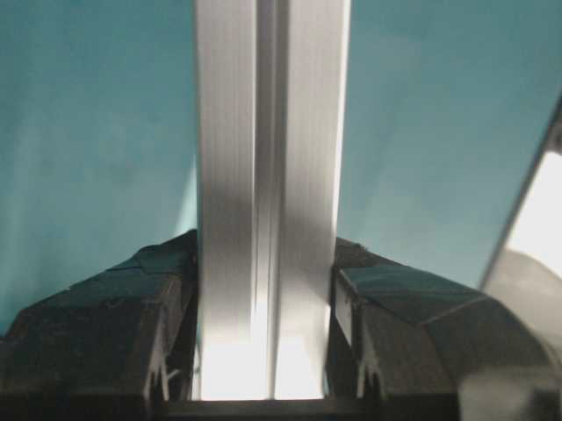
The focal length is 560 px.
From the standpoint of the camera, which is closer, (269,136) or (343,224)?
(269,136)

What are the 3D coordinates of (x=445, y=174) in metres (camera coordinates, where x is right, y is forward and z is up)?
(0.160, 0.511, 0.030)

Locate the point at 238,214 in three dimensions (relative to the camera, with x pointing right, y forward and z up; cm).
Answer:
(-0.7, 11.6, -0.2)

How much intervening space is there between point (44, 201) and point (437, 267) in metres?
0.367

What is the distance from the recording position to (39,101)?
0.459m

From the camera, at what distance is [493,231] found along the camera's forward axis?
1.746 feet

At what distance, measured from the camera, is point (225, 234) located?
0.117 metres

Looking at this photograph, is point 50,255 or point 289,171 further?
point 50,255

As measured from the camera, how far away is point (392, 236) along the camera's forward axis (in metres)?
0.524

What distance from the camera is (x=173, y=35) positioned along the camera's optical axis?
0.455 m

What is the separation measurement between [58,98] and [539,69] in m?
0.416

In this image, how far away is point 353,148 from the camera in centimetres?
49.6

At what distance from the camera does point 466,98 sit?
493mm

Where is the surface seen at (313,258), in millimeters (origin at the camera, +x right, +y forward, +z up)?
(9, 118, -11)

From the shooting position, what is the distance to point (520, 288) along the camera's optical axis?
553 mm

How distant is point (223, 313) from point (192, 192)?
0.377 meters

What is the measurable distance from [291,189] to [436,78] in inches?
16.18

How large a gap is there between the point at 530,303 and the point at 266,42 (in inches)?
21.09

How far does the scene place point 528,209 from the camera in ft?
1.733

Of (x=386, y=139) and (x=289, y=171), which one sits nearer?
(x=289, y=171)

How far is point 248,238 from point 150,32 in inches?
14.93
